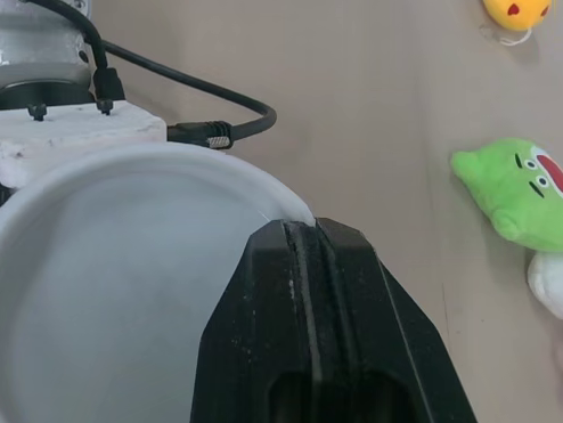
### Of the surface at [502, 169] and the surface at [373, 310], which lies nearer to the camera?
The surface at [373, 310]

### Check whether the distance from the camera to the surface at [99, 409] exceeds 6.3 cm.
Yes

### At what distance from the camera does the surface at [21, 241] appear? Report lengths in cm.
Approximately 8.2 cm

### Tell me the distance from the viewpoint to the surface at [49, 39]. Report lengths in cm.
Approximately 18.0 cm

